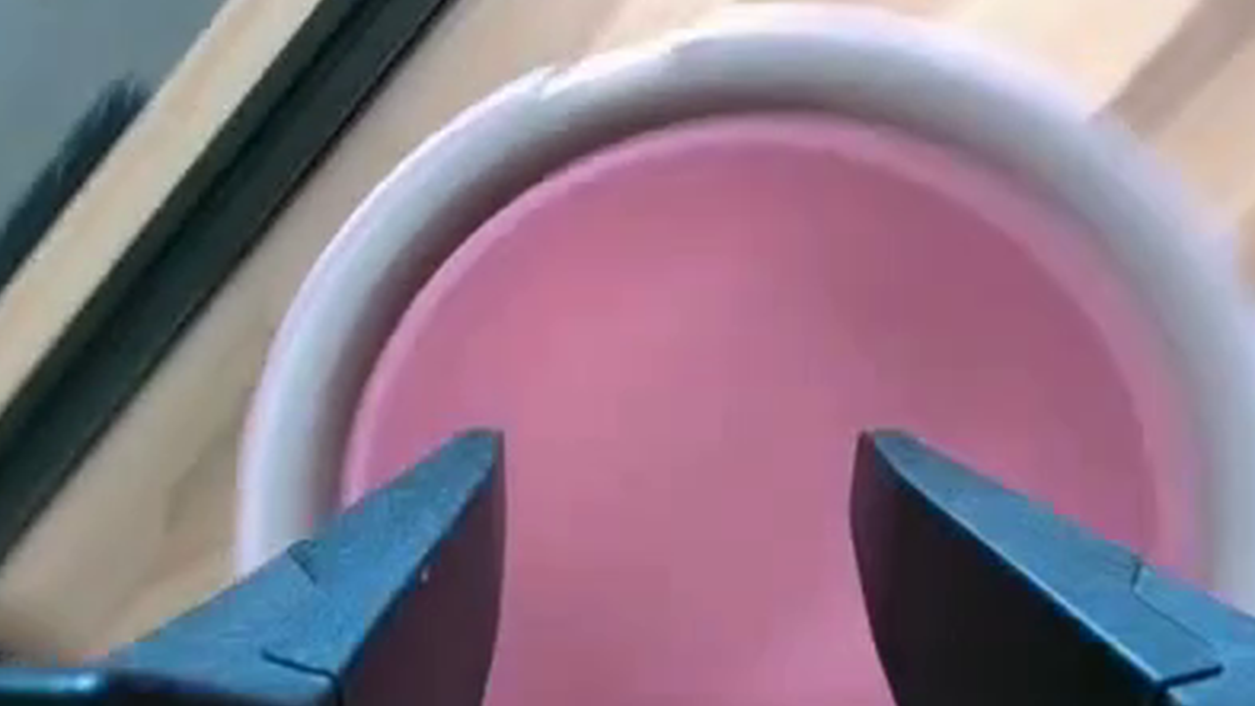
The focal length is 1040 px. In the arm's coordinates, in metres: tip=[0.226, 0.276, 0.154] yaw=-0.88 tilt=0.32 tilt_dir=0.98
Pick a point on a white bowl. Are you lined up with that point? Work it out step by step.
White bowl: pixel (828, 59)
Where the gripper would land: (676, 358)
Error right in the image ≈ 0.025 m
Error up in the image ≈ 0.058 m
Image right, in the arm's axes = (cos(yaw), sin(yaw)) = (cos(-0.88), sin(-0.88)) = (0.637, -0.771)
Image up, in the arm's axes = (-sin(yaw), cos(yaw)) = (0.771, 0.637)
Move = error right × image right + error up × image up = 0.025 × (0.637, -0.771) + 0.058 × (0.771, 0.637) = (0.061, 0.018) m
New position = tip + move = (0.226, 0.276) + (0.061, 0.018) = (0.287, 0.294) m
Distance to move = √(0.061² + 0.018²) = 0.064 m
Lined up (within 0.02 m)? 0.064 ≥ 0.02, so no
